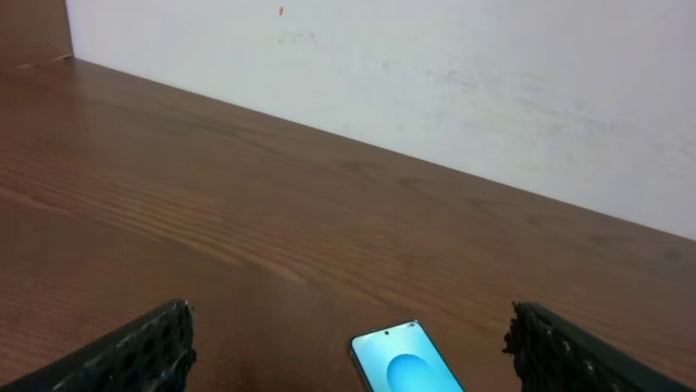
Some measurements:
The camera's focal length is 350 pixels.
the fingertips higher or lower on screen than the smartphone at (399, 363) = higher
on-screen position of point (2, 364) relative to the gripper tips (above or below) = below
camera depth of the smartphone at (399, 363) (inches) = 10
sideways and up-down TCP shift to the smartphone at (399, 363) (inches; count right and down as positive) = +1, +6
